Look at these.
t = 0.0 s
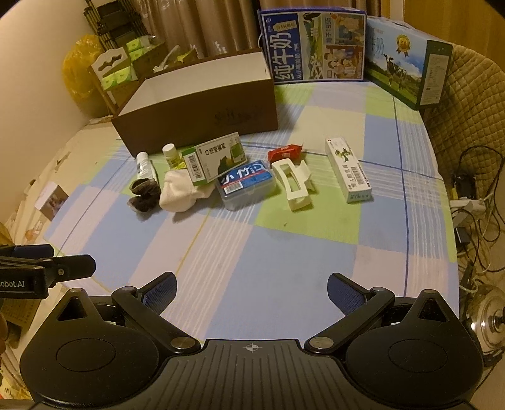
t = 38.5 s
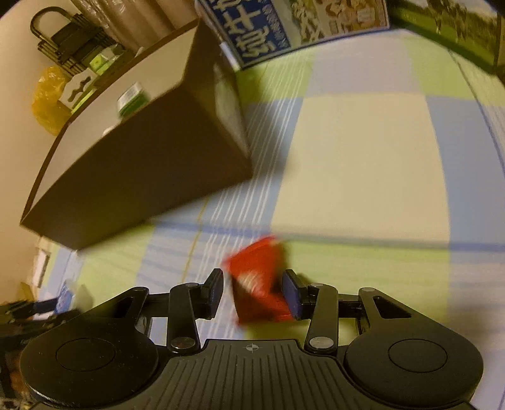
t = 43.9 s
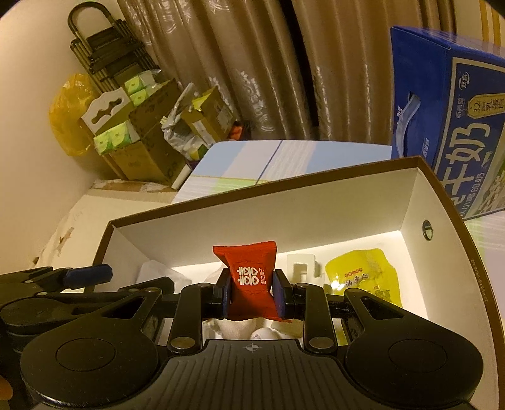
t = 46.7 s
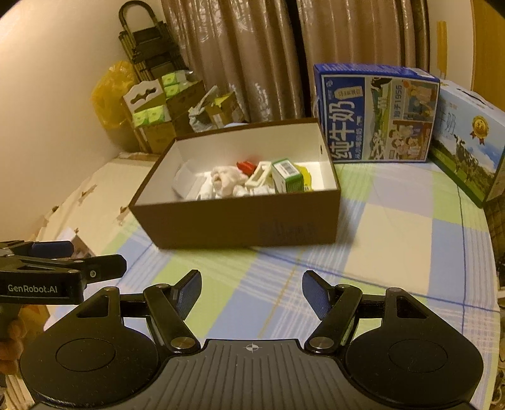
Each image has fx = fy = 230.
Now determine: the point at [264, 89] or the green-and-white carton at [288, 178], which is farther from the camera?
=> point at [264, 89]
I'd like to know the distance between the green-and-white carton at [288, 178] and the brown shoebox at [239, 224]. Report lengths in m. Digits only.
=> 0.104
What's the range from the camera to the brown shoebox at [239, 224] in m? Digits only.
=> 0.368
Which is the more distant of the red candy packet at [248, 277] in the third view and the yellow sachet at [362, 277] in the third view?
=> yellow sachet
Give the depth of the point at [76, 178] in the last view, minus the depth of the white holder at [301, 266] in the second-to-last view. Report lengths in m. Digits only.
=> 1.147
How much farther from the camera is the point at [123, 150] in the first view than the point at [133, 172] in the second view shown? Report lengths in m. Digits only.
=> 0.344
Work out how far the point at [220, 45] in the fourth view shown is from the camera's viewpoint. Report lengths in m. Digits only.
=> 1.400
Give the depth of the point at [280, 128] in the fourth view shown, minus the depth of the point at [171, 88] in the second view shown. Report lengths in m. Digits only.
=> 0.359
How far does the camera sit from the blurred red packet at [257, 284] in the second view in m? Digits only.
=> 0.134
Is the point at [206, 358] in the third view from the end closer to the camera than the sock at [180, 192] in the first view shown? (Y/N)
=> Y.
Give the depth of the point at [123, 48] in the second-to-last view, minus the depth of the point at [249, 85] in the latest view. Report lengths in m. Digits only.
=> -0.465
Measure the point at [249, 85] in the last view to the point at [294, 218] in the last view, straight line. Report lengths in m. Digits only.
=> 1.635
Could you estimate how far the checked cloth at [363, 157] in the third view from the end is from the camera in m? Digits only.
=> 0.188
